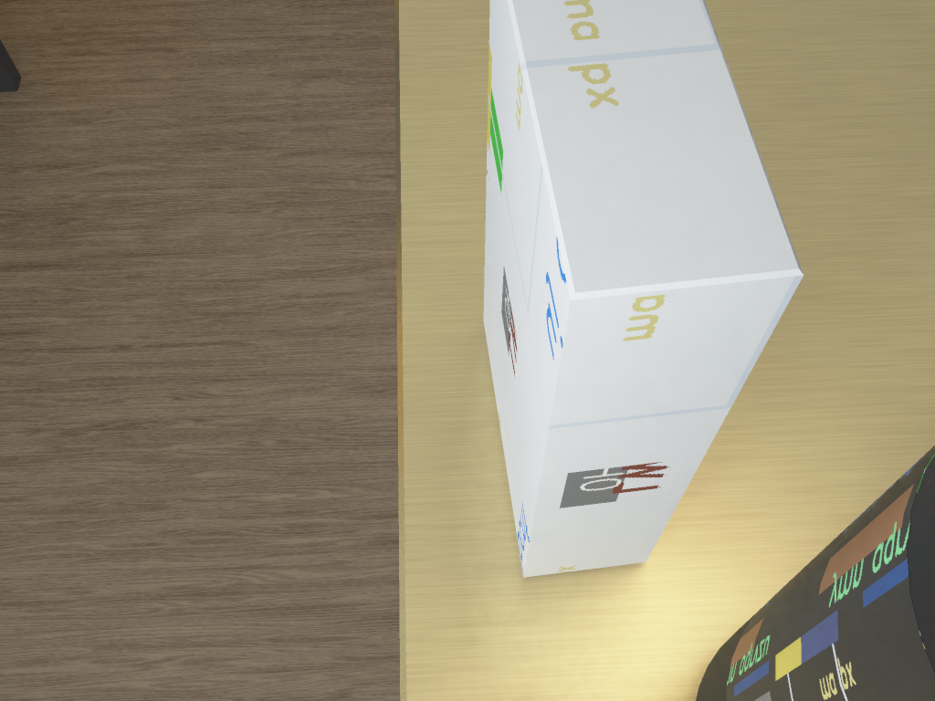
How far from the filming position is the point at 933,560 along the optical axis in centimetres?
12.6

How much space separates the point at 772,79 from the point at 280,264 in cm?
104.7

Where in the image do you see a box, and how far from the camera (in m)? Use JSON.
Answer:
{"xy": [619, 266], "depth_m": 0.150}

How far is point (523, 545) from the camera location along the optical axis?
27.2 centimetres

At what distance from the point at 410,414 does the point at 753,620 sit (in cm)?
12.8

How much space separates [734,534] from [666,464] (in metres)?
0.090

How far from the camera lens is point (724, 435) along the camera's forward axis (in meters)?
0.308

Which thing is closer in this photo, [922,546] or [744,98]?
[922,546]

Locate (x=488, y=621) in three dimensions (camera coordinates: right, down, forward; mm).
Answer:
(6, 80, 279)

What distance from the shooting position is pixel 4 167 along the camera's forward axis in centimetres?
144.5

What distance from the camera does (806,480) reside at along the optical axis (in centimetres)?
30.0

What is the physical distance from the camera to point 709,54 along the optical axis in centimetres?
17.3

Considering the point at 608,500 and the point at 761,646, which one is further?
the point at 608,500

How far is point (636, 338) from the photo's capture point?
0.161 meters

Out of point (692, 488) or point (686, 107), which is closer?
point (686, 107)

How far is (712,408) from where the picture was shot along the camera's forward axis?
0.192 meters

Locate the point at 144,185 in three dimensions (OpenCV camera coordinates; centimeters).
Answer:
(-49.0, -25.0, 142.7)

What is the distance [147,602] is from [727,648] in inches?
39.39
